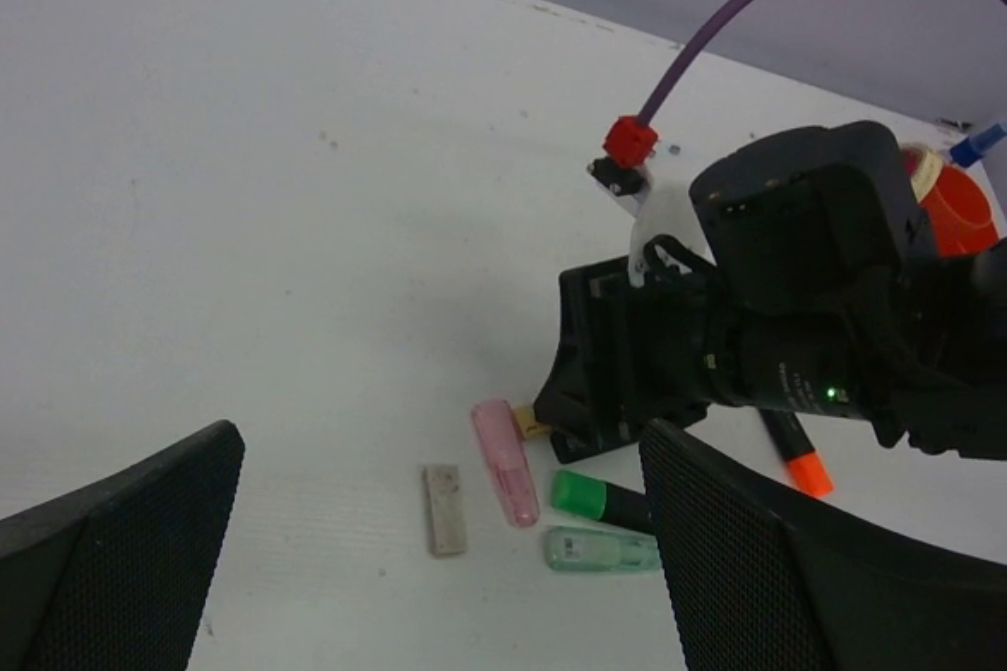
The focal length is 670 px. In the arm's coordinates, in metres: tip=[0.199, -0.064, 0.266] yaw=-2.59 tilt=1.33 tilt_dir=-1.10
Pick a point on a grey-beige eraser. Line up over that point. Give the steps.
Grey-beige eraser: at (442, 478)
Where the gripper would land: (304, 608)
Offset right in the picture: about 0.076 m
Offset up in the picture: about 0.078 m
Picture right, in the arm's axes = (cos(yaw), sin(yaw)) = (cos(-2.59), sin(-2.59)) = (-0.852, -0.524)
Picture up, in the arm's axes = (-sin(yaw), cos(yaw)) = (0.524, -0.852)
Move = offset right * picture right + offset up * picture up = 0.076 * (-0.852, -0.524) + 0.078 * (0.524, -0.852) = (-0.024, -0.106) m
New position = tip + move = (0.199, -0.064) + (-0.024, -0.106) = (0.175, -0.170) m
Distance to move = sqrt((-0.024)^2 + (-0.106)^2) = 0.109 m
Lined up to begin with (within 0.02 m)? 0.109 >= 0.02, so no
